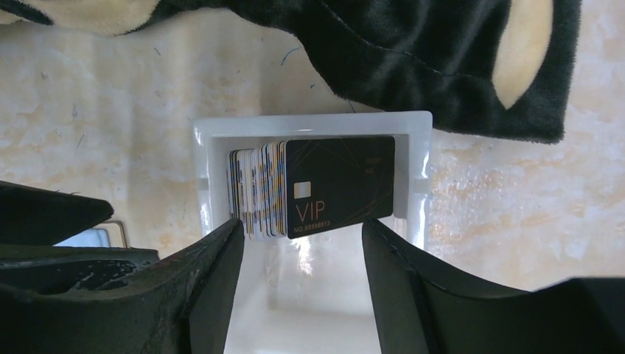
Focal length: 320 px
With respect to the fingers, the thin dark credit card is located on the right.
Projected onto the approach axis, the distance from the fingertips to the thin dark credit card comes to 1.6 inches.
